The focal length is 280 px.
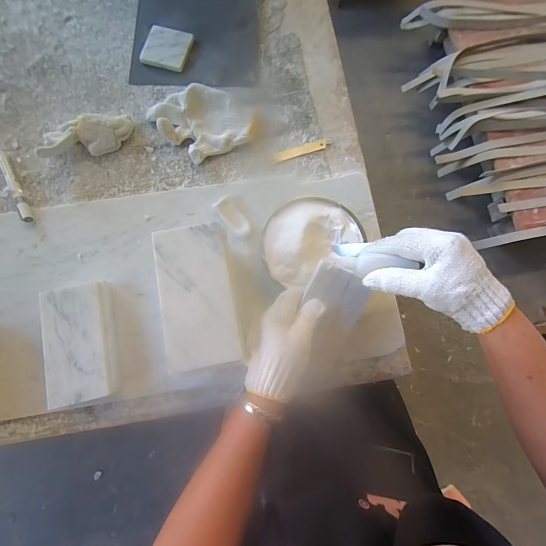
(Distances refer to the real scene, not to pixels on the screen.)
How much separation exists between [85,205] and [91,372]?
0.252m

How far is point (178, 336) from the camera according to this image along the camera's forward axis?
0.289 m

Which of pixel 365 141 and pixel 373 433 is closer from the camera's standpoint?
pixel 373 433

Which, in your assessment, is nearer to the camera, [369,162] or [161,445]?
[161,445]

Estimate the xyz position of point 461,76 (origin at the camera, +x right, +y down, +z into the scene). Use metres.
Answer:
(0.866, -0.901, 1.280)

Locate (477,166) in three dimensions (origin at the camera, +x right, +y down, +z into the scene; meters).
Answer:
(0.941, -0.491, 1.285)

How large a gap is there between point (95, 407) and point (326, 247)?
1.298 ft

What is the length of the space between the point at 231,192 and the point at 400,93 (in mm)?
1387

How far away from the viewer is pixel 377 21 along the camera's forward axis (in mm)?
1462

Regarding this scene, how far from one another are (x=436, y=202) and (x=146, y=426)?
1.607 meters

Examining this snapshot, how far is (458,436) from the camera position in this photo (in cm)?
119.1

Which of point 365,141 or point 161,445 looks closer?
point 161,445

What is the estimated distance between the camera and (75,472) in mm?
1025

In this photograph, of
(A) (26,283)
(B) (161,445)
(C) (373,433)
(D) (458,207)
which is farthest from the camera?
(D) (458,207)

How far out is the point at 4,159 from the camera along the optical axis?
1.484ft

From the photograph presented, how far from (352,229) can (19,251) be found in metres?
0.498

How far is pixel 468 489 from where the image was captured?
3.794ft

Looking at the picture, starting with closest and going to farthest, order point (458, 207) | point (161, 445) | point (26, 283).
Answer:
point (26, 283), point (161, 445), point (458, 207)

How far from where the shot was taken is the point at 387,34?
1503 mm

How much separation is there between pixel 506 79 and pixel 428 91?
11.98 inches

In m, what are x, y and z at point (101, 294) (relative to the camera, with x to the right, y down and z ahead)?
(-0.236, 0.030, 0.385)

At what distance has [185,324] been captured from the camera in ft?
0.960

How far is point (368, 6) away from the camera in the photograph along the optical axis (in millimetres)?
1414
